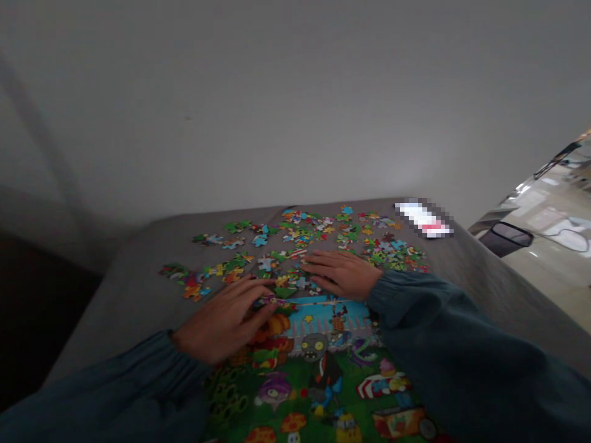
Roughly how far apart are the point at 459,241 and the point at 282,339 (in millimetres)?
434

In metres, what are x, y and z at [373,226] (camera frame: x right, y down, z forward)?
(0.184, 0.016, 0.435)

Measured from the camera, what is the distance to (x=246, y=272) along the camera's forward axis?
0.351 metres

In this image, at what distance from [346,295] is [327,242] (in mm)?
149

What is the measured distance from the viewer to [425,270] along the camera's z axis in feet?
1.104

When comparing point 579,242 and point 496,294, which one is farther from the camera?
point 579,242

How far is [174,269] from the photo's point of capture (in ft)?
1.187

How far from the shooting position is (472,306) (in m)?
0.244

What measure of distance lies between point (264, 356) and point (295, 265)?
16.2 centimetres

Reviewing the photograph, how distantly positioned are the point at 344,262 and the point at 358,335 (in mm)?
132

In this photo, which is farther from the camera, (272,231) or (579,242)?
(579,242)

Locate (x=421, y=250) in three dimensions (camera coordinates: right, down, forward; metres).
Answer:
(0.267, 0.082, 0.374)

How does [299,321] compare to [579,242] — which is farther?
[579,242]

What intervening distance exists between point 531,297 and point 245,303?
481mm

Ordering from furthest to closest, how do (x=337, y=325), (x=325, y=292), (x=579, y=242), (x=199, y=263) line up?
(x=579, y=242) → (x=199, y=263) → (x=325, y=292) → (x=337, y=325)

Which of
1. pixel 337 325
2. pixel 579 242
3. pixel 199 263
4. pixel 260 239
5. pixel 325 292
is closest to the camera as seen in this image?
pixel 337 325

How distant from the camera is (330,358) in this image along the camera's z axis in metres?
0.242

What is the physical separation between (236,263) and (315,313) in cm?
17.1

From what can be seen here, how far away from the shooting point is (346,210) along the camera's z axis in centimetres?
48.1

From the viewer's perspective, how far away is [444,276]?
322 millimetres

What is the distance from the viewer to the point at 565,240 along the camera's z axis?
4.566 feet

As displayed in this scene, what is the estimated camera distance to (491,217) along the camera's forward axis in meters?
1.030

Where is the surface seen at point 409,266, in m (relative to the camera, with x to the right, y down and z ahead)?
(0.221, 0.117, 0.345)
